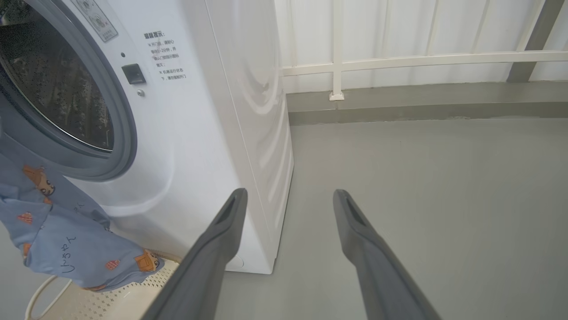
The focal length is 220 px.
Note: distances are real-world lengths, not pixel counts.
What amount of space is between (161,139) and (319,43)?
97.9 centimetres

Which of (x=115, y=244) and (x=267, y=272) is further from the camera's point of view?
(x=267, y=272)

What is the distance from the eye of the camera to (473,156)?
30.33 inches

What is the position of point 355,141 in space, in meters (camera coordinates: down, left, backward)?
(-0.156, -0.317, -0.951)

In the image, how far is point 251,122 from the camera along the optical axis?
0.377 meters

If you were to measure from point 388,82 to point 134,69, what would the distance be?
127.3 centimetres

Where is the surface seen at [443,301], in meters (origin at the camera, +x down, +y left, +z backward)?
(0.258, -0.333, -0.438)

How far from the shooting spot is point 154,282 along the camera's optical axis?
0.522 meters

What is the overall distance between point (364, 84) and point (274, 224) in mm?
1062

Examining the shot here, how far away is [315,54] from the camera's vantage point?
1.057 metres

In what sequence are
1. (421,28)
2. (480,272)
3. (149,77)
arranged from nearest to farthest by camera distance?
(149,77)
(480,272)
(421,28)

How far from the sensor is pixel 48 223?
30.4 cm

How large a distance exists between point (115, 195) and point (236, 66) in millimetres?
351

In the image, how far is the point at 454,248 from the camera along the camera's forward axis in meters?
0.522

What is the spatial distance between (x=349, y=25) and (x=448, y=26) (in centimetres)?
41.8

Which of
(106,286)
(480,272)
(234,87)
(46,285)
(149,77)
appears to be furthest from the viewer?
(480,272)

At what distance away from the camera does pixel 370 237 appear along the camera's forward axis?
78mm

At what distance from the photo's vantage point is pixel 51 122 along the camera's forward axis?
17.31 inches

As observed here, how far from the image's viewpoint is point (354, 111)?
1048 millimetres

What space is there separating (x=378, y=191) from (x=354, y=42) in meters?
0.741

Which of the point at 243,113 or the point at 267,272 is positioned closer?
the point at 243,113

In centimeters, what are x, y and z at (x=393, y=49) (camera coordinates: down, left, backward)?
(-59.4, -51.4, -99.2)
